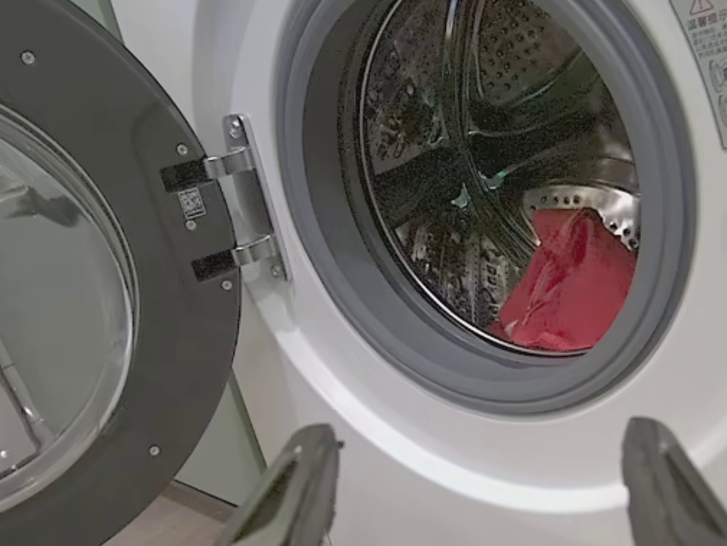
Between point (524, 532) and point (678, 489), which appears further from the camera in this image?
point (524, 532)

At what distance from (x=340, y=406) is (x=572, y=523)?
0.232m

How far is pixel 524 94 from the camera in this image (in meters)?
0.723

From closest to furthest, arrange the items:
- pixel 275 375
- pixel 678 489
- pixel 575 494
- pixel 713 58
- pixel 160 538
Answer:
1. pixel 678 489
2. pixel 713 58
3. pixel 575 494
4. pixel 275 375
5. pixel 160 538

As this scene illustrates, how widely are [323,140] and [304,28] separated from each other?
0.094 m

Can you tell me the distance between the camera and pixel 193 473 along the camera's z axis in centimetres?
92.4

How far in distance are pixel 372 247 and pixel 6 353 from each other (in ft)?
0.933

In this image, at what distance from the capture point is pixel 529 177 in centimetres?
75.6

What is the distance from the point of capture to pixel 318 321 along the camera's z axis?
2.073ft

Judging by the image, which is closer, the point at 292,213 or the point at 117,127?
the point at 117,127

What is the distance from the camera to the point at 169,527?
1.037 m

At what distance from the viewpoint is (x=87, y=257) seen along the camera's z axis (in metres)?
0.534

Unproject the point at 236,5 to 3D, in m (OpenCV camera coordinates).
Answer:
(-0.088, -0.190, 0.535)

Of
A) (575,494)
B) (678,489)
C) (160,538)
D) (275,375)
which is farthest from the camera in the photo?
(160,538)

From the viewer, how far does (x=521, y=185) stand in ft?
2.516

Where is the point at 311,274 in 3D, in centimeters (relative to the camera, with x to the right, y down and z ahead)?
(-4.2, 0.3, 61.0)

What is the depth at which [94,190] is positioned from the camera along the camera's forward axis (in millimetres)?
521

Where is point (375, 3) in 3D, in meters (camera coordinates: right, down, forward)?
(0.009, -0.183, 0.501)

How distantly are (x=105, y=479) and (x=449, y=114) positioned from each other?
488 mm

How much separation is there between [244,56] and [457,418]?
1.068 feet

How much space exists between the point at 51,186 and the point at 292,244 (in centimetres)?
18.2

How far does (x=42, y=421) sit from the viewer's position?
54.6 centimetres

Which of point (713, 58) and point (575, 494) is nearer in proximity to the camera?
point (713, 58)
